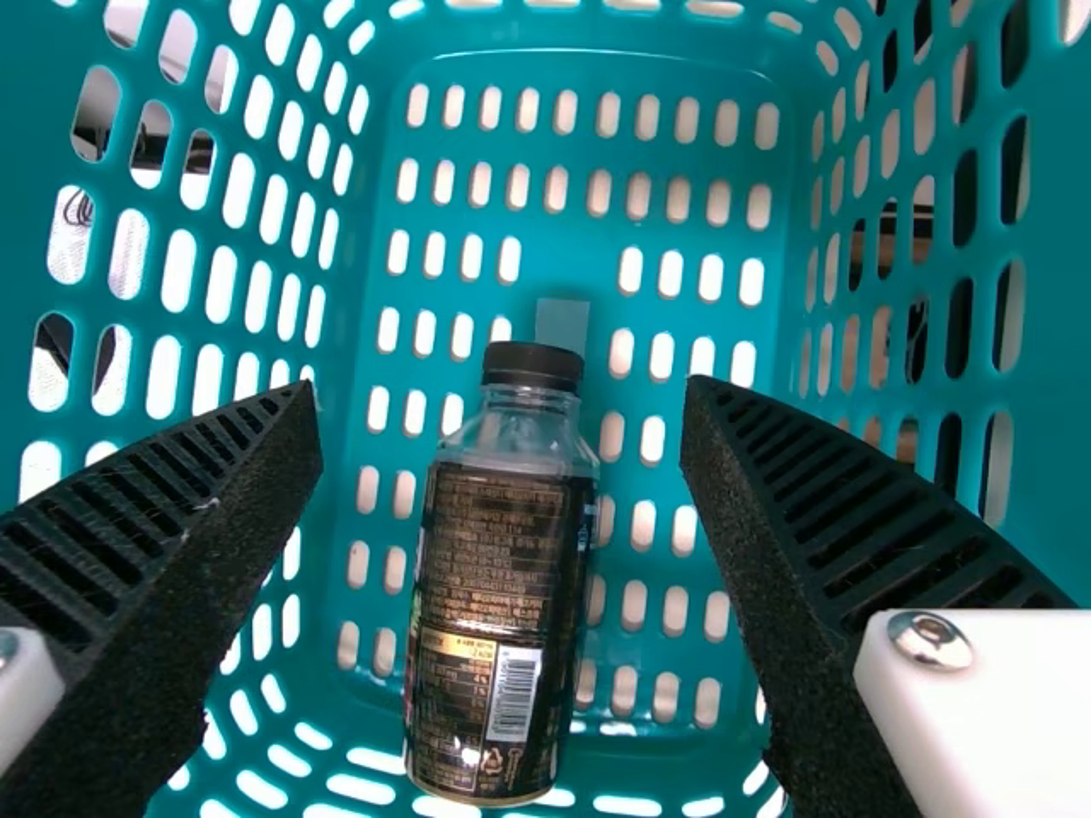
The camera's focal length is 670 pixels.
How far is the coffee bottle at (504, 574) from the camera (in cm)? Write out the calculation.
Real size ≈ 6.1 cm
Endpoints: (417, 563), (584, 584)
Size in the image = √((584 - 417)² + (584 - 563)²) = 168 px
Depth = focal length × real size / size in the image = 670 × 6.1 / 168 = 24.3 cm
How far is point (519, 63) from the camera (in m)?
0.313
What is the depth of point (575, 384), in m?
0.256
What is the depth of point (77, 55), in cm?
17.8
